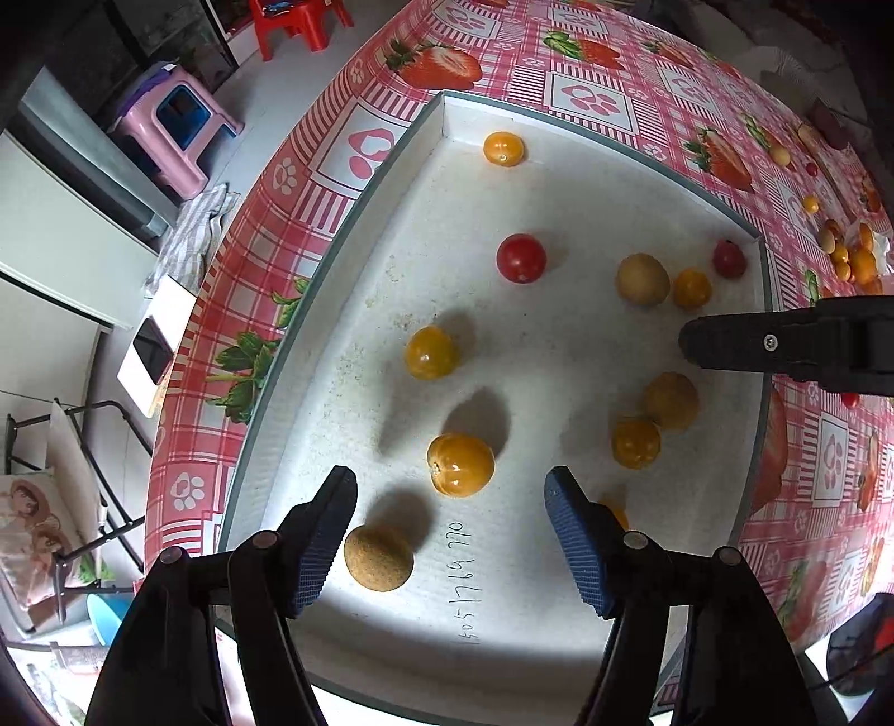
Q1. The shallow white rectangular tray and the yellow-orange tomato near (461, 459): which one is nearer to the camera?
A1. the yellow-orange tomato

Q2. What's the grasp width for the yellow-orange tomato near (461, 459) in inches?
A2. roughly 1.0 inches

